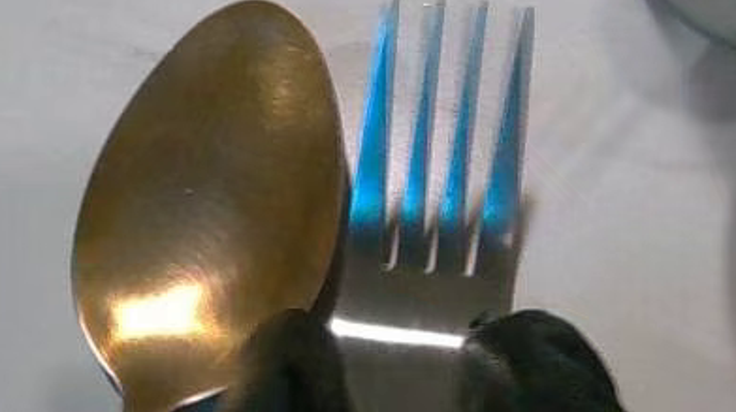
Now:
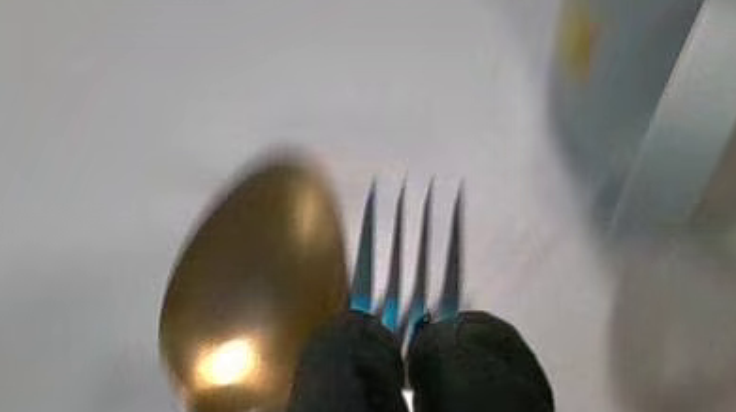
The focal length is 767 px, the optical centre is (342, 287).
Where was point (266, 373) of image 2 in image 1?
[224, 321]
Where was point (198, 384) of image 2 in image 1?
[128, 339]
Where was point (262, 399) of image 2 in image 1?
[218, 355]
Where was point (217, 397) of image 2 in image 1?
[153, 355]
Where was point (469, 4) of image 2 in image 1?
out of view
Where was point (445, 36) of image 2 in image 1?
out of view
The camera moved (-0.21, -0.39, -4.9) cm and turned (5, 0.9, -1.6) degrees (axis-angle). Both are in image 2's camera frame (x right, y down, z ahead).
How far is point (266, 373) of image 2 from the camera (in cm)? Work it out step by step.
Same point in image 1: (224, 321)
Lens distortion: small
Corrected for the turn = (224, 321) rotated by (-5, -0.9, 1.6) degrees = (209, 385)
Parallax in x = 209 − 266 = -57 px
Pixels from centre = 209 − 342 = -133 px
Depth = (focal length × move right − pixels from centre × move ahead) ÷ parallax = (767 × (-0.21) − (-133) × (-4.9)) ÷ (-57) = (-161.07 − 651.7) ÷ (-57) = -812.77 ÷ (-57) = 14.3 cm
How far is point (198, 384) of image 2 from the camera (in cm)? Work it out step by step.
Same point in image 1: (128, 339)
Lens distortion: small
Corrected for the turn = (128, 339) rotated by (-5, -0.9, 1.6) degrees = (111, 401)
Parallax in x = 111 − 198 = -87 px
Pixels from centre = 111 − 342 = -231 px
Depth = (focal length × move right − pixels from centre × move ahead) ÷ parallax = (767 × (-0.21) − (-231) × (-4.9)) ÷ (-87) = (-161.07 − 1131.9) ÷ (-87) = -1292.97 ÷ (-87) = 14.9 cm
